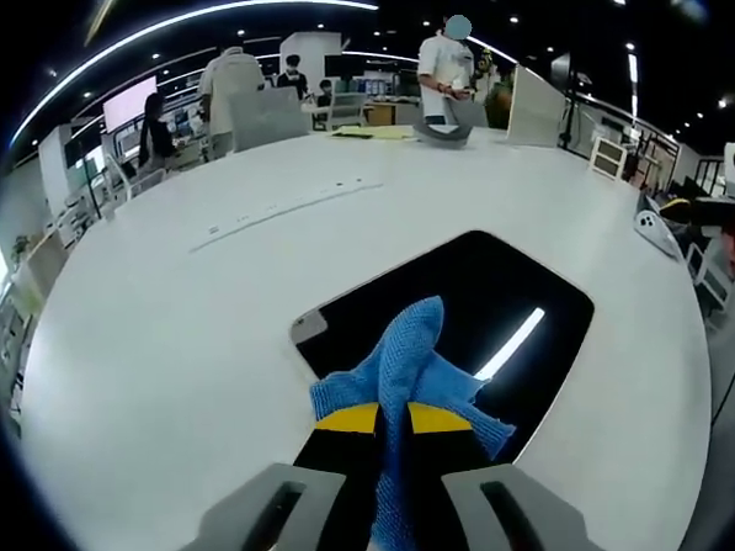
distance camera the white table at (200, 358)
In meters, please. Return JSON.
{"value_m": 0.156}
Determine whether pixel (405, 496) is located at a distance greater than 0.03 m from the camera. Return JSON.
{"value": true}
For this image, is the camera closer to the blue cleaning cloth at (409, 370) or not, when compared with pixel (264, 324)? Return JSON.
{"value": true}
